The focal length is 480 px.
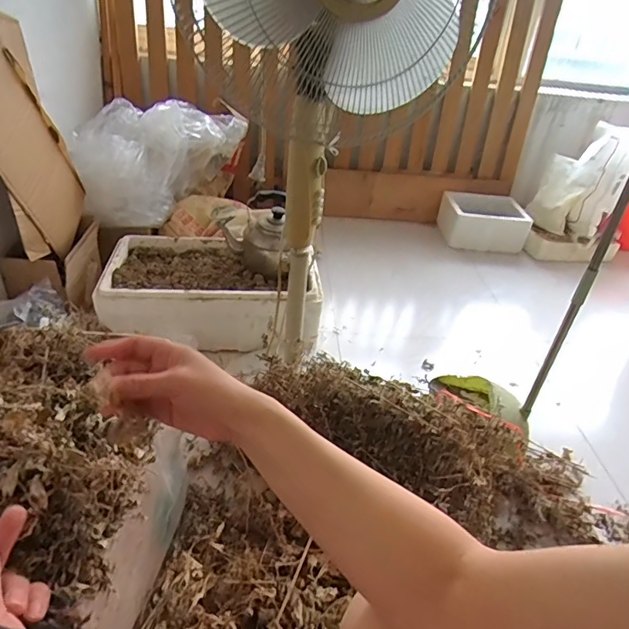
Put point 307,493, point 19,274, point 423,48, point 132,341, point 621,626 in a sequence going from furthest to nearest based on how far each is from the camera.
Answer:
1. point 19,274
2. point 423,48
3. point 132,341
4. point 307,493
5. point 621,626

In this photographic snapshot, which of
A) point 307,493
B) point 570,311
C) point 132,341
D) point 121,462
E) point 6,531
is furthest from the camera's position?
point 570,311

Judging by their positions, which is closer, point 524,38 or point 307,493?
point 307,493

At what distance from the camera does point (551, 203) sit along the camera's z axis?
2.013 meters

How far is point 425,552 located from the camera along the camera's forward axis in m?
0.352

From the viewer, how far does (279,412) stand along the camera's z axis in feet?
1.382

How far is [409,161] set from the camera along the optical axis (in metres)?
2.121

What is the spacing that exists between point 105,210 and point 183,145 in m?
0.350

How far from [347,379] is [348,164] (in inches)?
59.11

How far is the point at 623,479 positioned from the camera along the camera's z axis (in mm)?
1512

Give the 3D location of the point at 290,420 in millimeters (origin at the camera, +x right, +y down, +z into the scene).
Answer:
(-21, 93, 420)

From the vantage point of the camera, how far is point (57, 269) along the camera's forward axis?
1.252 m

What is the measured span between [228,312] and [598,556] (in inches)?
42.02

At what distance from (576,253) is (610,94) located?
2.458ft

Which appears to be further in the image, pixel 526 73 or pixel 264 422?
pixel 526 73

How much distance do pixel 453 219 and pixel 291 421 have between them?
1.727 meters

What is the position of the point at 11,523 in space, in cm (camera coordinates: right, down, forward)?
(-20.8, 14.3, 32.7)

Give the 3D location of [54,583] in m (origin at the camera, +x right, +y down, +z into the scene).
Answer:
(-0.254, 0.262, 0.465)

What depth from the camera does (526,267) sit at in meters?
2.025

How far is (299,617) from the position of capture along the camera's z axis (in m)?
0.705

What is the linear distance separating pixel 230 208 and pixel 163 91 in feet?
2.154

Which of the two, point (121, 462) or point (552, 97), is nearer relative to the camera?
point (121, 462)

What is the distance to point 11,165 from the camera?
3.703 ft
